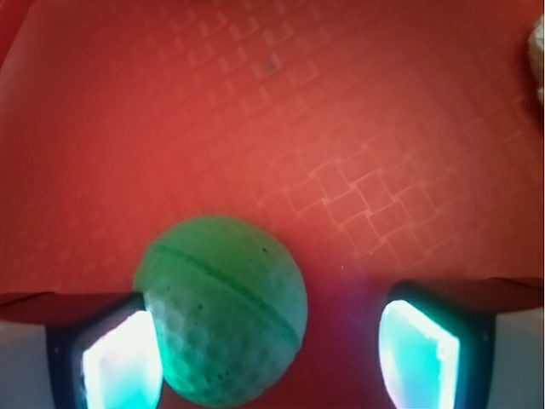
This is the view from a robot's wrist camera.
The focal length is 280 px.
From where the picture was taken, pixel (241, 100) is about 3.9 inches away.
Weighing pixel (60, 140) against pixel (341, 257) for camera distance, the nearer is pixel (341, 257).
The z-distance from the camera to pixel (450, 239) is 3.4 inches.
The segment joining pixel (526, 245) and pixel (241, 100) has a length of 4.2 inches.
